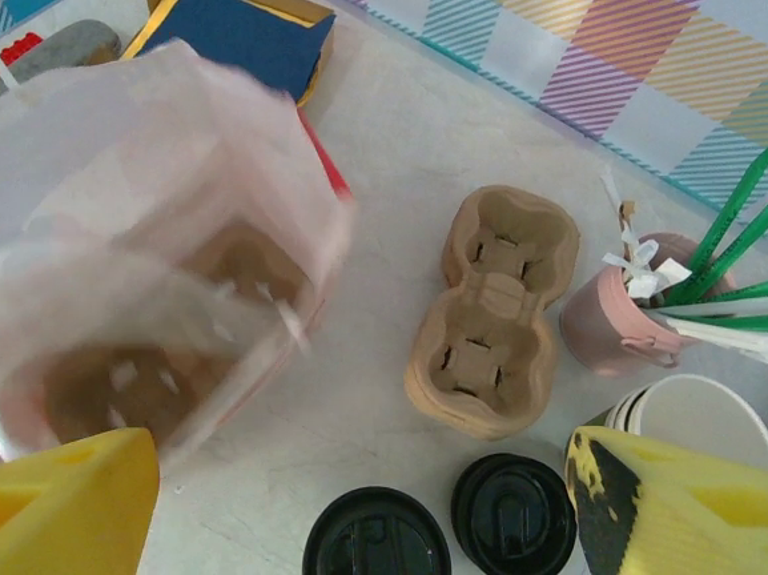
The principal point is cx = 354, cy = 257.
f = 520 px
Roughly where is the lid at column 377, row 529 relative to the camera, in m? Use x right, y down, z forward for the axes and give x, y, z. (0.013, 0.160, 0.306)
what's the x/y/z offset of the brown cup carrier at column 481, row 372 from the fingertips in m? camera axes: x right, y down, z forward (0.105, 0.061, 0.346)
